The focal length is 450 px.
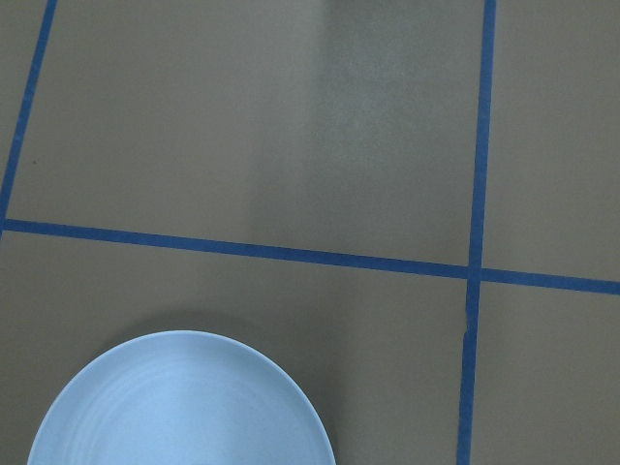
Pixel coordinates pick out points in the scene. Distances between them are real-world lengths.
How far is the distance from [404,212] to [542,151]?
0.408 ft

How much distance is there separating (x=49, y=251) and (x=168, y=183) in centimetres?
11.6

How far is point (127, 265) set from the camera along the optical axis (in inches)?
14.72

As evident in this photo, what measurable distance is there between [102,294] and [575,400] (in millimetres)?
383

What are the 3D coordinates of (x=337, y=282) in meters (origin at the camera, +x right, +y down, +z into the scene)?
(0.022, 0.042, 0.361)

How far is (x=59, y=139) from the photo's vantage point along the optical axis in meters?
0.396

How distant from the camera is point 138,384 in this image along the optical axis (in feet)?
1.138

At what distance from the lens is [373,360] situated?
0.351 meters

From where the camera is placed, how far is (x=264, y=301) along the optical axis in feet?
1.191

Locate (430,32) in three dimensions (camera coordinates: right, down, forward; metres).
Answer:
(0.106, -0.174, 0.391)

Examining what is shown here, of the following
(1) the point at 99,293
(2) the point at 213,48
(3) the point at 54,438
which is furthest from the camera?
(2) the point at 213,48

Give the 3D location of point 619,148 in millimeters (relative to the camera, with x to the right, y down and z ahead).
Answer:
(254, -67, 365)

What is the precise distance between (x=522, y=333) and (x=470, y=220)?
0.316 ft

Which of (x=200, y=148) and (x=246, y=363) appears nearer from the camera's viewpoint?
(x=246, y=363)

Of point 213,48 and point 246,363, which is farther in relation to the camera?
point 213,48

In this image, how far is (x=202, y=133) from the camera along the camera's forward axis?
388mm

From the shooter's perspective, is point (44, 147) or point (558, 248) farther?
point (44, 147)

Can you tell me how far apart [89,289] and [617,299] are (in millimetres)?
424

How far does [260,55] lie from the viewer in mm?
397

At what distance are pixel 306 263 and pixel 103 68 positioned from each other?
25.6 centimetres

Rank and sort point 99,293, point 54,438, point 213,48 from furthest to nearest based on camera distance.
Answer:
point 213,48, point 99,293, point 54,438

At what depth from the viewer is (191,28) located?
1.331 ft

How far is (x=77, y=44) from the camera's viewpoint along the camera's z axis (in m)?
0.410
